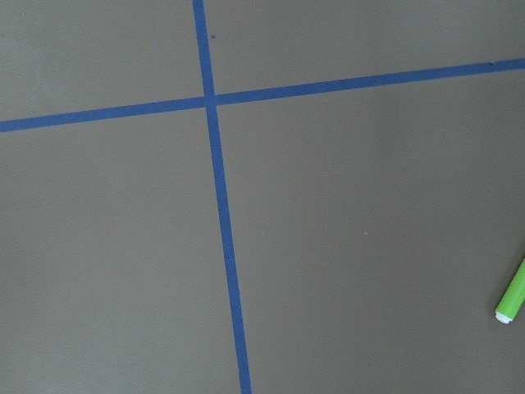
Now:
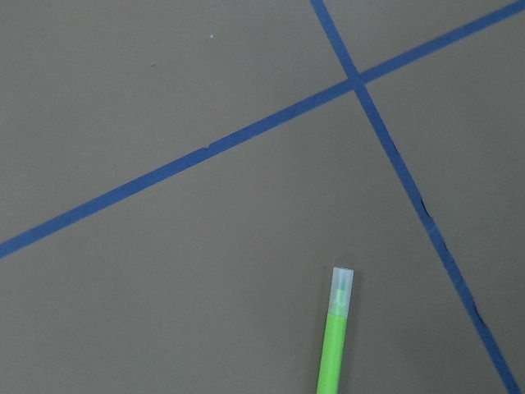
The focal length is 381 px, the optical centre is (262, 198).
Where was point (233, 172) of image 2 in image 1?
[506, 90]
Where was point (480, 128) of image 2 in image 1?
out of view
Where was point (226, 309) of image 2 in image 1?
[463, 194]
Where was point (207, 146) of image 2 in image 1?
[492, 62]
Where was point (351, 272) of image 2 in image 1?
out of view
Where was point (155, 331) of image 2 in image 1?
[404, 191]
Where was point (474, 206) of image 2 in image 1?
out of view
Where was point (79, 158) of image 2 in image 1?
[392, 38]
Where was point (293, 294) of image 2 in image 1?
[518, 202]
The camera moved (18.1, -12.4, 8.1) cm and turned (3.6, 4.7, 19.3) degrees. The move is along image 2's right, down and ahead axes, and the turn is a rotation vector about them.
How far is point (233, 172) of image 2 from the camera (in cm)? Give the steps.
Same point in image 1: (506, 90)
Lens distortion: small
Corrected for the turn = (506, 90) rotated by (-3.6, -4.7, -19.3) degrees = (419, 55)
Shift in x = 419 - 233 = 186 px
Pixels from centre = 419 - 262 = 157 px
Depth = (focal length · move right - pixels from centre · move ahead) / shift = (381 · 18.1 - 157 · 8.1) / 186 = (6896.1 - 1271.7) / 186 = 5624.4 / 186 = 30.2 cm
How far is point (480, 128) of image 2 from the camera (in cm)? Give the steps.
Same point in image 1: out of view, so can't triangulate
Depth by eye ≈ 32.1 cm
